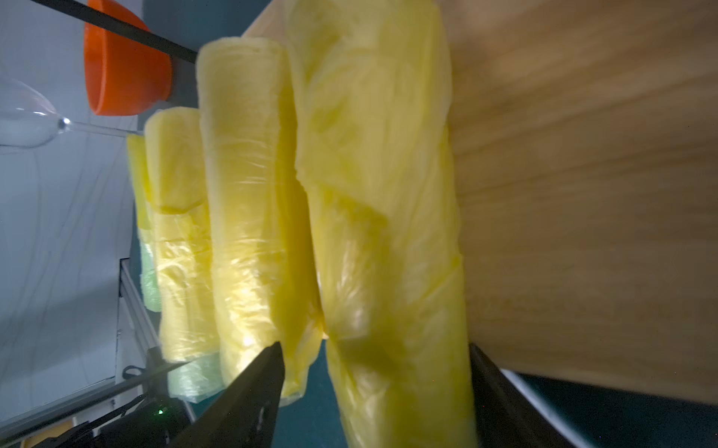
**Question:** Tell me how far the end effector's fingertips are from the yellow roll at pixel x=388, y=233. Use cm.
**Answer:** 5.3 cm

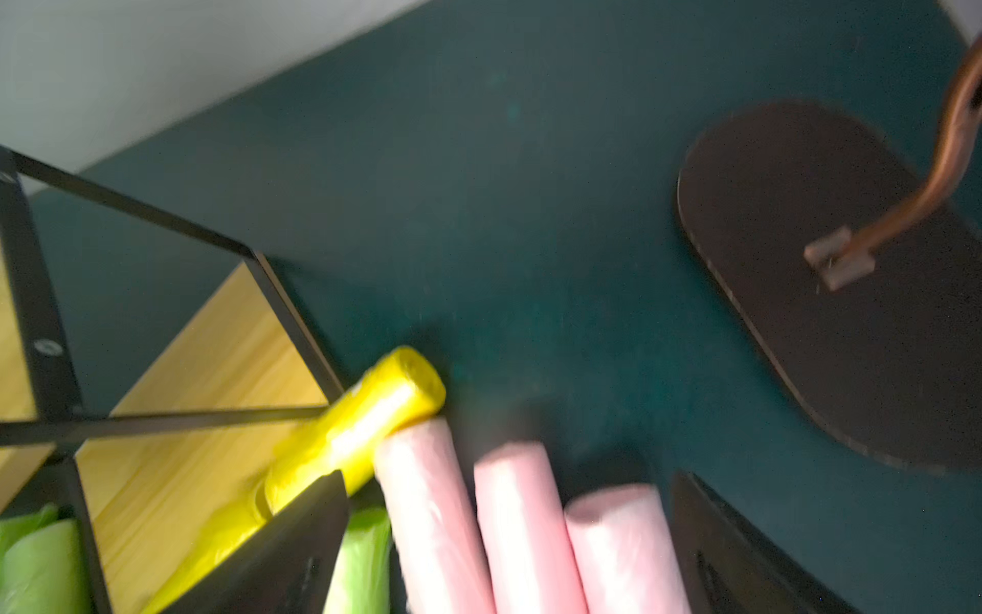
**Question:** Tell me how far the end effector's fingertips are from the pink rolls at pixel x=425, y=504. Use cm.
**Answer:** 16.0 cm

